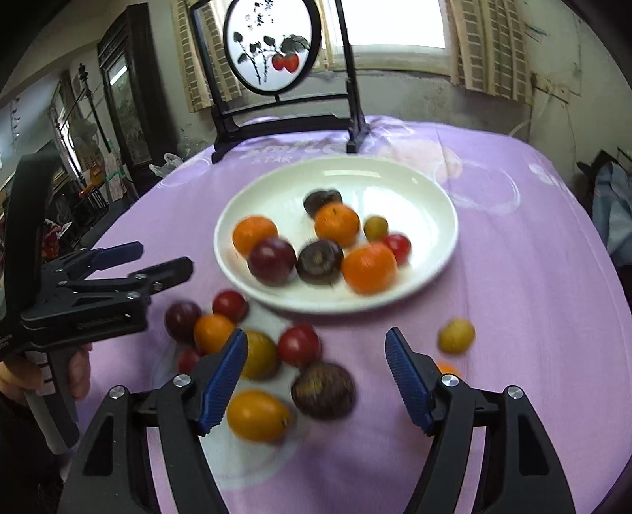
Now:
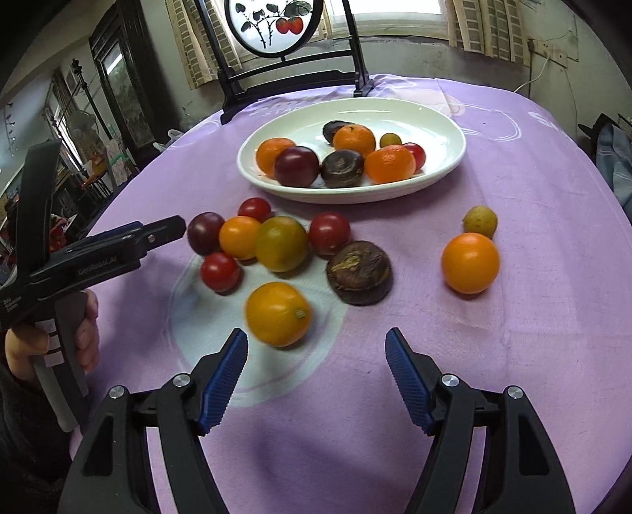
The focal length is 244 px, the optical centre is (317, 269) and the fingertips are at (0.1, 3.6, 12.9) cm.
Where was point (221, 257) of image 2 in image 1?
[196, 355]
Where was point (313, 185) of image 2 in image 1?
[288, 279]
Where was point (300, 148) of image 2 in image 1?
[276, 240]
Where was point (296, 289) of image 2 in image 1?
[265, 394]
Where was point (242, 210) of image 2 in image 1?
[217, 303]
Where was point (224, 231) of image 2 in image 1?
[198, 330]
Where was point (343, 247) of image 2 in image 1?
[309, 367]
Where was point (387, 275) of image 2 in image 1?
[347, 402]
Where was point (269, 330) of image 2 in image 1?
[245, 429]
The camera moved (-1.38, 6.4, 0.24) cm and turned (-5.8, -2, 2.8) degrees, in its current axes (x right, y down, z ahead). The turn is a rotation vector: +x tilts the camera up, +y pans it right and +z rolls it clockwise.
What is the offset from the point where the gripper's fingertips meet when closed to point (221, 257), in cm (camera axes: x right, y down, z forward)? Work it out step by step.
Same point in image 1: (196, 355)
Lens distortion: too large to triangulate
Depth ≈ 17.0 cm
Right of the camera ≈ -7.1 cm
Down from the camera ≈ -0.9 cm
From the fingertips = (right, down, depth) - fingertips = (-7.1, -0.9, 17.0) - (0.1, 3.6, 12.9) = (-7.2, -4.5, 4.1) cm
Would the fingertips close on that exact spot? no
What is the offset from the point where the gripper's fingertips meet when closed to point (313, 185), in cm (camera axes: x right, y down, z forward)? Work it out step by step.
Same point in image 1: (288, 279)
Lens distortion: small
Without the rotation = (288, 279) rotated by (5.8, 2, -2.8) degrees = (297, 255)
Disparity in y = 255 - 185 = 70 px
Pixels from centre = 255 - 269 = -14 px
Depth = (focal length · move down - pixels from centre · move ahead) / disparity = (244 · 6.4 - (-14) · 0.24) / 70 = (1561.6 - (-3.36)) / 70 = 1564.96 / 70 = 22.4 cm
Right of the camera ≈ -0.4 cm
Down from the camera ≈ -8.0 cm
From the fingertips = (right, down, depth) - fingertips = (-0.4, -8.0, 22.4) - (0.1, 3.6, 12.9) = (-0.5, -11.6, 9.5) cm
Would the fingertips close on that exact spot? no
